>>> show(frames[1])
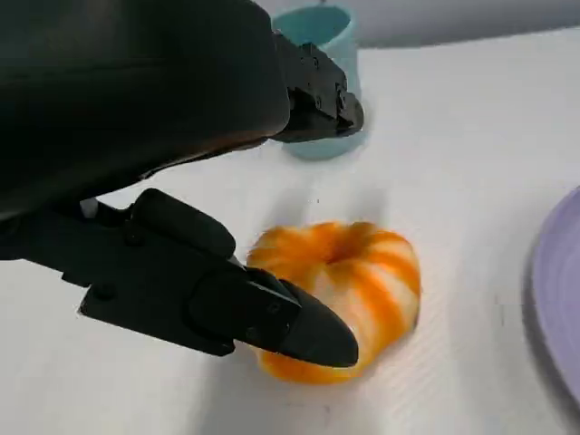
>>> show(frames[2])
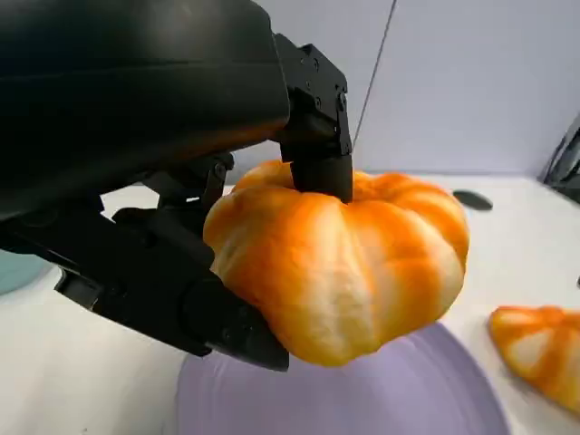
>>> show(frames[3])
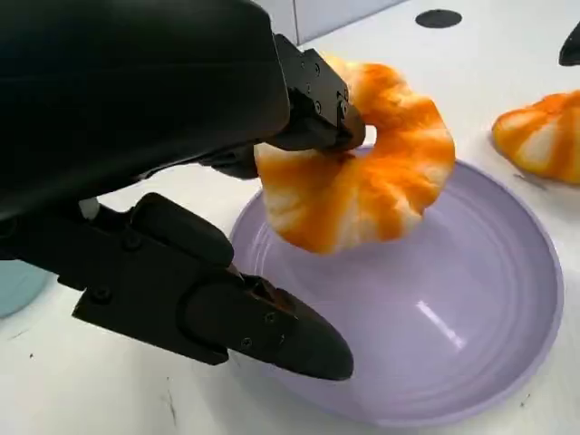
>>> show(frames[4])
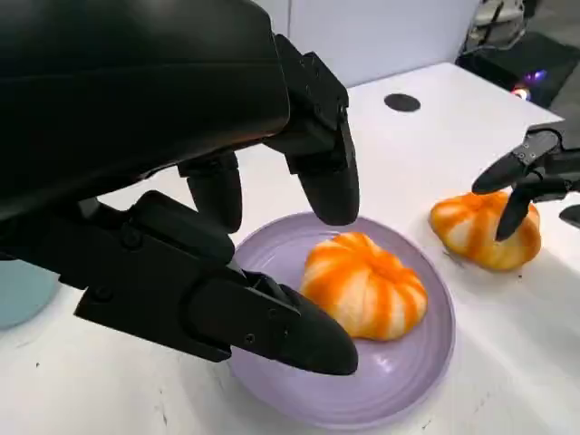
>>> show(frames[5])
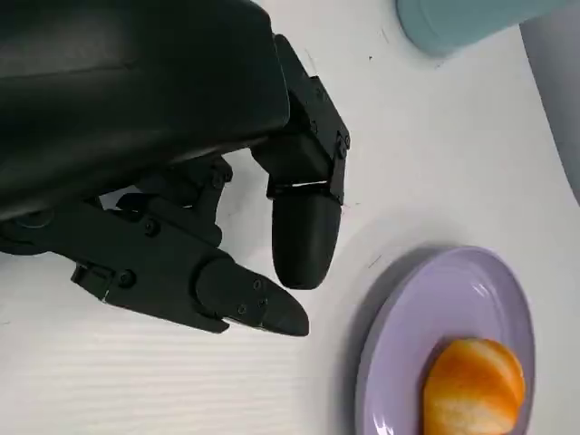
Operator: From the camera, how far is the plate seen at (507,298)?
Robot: Approximately 0.30 m
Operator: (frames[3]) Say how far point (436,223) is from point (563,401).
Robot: Approximately 0.13 m
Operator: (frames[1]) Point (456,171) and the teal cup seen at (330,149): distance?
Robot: Approximately 0.10 m
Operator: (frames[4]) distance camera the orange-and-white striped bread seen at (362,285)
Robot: Approximately 0.29 m
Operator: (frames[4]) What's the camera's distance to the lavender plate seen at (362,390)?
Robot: Approximately 0.27 m
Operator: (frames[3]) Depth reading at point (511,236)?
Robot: Approximately 0.23 m
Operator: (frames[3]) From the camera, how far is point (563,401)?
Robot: Approximately 0.18 m
